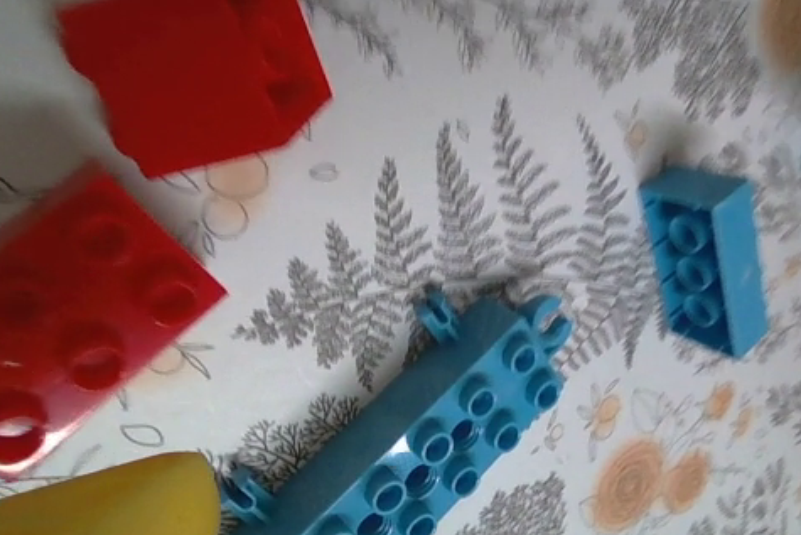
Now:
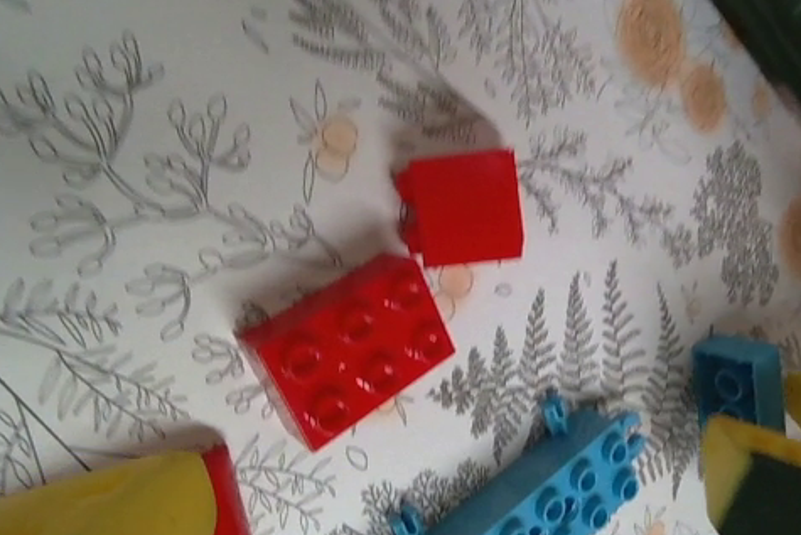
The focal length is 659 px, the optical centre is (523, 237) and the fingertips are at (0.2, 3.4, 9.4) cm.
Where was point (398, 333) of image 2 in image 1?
[101, 296]
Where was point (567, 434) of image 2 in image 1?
[458, 341]
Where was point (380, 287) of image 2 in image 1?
[37, 241]
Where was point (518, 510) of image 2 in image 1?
[388, 458]
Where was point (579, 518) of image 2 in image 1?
[481, 442]
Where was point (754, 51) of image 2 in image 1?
out of view
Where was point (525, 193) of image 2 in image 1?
[329, 23]
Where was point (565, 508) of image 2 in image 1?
[454, 441]
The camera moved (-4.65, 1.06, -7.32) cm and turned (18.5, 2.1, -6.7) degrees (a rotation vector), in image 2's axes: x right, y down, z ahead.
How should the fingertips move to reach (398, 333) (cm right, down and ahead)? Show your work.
Match in image 1: (101, 296)
Lens distortion: small
Corrected for the turn = (101, 296) rotated by (-18.5, -2.1, 6.7) degrees = (15, 470)
Shift in x = 15 − 398 = -383 px
Pixels from centre = 15 − 523 = -508 px
Depth = (focal length × move right − pixels from centre × move ahead) / shift = (659 × (-4.65) − (-508) × (-7.32)) / (-383) = (-3064.35 − 3718.56) / (-383) = -6782.91 / (-383) = 17.7 cm
Right of the camera = (x − centre x) × depth / focal length = (398 − 523) × 17.7 / 659 = -3.4 cm
Down from the camera = (y − centre y) × depth / focal length = (333 − 237) × 17.7 / 659 = 2.6 cm
From the fingertips = (right, down, depth) − fingertips = (-3.4, 2.6, 17.7) − (0.2, 3.4, 9.4) = (-3.6, -0.8, 8.3) cm
Would closing now pinch that exact spot? no
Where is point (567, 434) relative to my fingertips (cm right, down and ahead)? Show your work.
Match in image 1: (458, 341)
Lens distortion: small
Corrected for the turn = (458, 341) rotated by (-18.5, -2.1, 6.7) degrees = (398, 569)
Shift in x = 398 − 567 = -169 px
Pixels from centre = 398 − 523 = -125 px
Depth = (focal length × move right − pixels from centre × move ahead) / shift = (659 × (-4.65) − (-125) × (-7.32)) / (-169) = (-3064.35 − 915) / (-169) = -3979.35 / (-169) = 23.5 cm
Right of the camera = (x − centre x) × depth / focal length = (567 − 523) × 23.5 / 659 = 1.6 cm
Down from the camera = (y − centre y) × depth / focal length = (434 − 237) × 23.5 / 659 = 7.0 cm
From the fingertips = (right, down, depth) − fingertips = (1.6, 7.0, 23.5) − (0.2, 3.4, 9.4) = (1.4, 3.6, 14.1) cm
Would closing now pinch that exact spot? no
